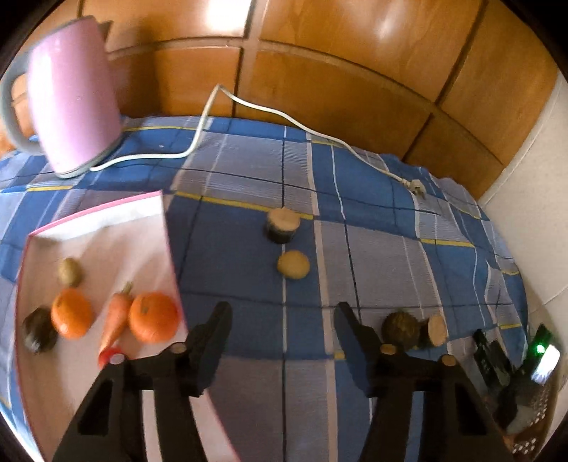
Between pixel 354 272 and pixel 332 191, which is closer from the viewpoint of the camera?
pixel 354 272

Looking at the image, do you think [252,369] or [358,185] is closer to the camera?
[252,369]

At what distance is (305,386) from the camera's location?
15.4 centimetres

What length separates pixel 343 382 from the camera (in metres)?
0.160

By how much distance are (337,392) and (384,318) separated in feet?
0.312

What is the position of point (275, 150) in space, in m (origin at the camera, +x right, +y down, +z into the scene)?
(-0.011, -0.151, 0.315)

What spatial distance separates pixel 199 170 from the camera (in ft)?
0.842

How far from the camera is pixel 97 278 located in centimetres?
15.0

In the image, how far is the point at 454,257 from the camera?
28.2 centimetres

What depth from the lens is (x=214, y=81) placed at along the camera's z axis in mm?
298

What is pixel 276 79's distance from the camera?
0.304 meters

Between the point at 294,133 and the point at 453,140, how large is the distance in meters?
0.403

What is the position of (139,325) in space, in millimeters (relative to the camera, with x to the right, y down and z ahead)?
(-98, 53, 119)

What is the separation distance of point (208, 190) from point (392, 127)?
0.393 m

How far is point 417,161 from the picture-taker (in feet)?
1.418

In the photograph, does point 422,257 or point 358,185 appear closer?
point 422,257

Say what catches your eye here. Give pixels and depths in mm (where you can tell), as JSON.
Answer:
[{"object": "carrot", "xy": [115, 318], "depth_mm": 126}, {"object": "plaid-covered table", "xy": [249, 227], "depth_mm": 229}, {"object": "small round fruit", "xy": [293, 264], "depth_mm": 197}, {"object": "pink-rimmed tray", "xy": [162, 229]}]

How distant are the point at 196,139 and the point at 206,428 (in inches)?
12.11
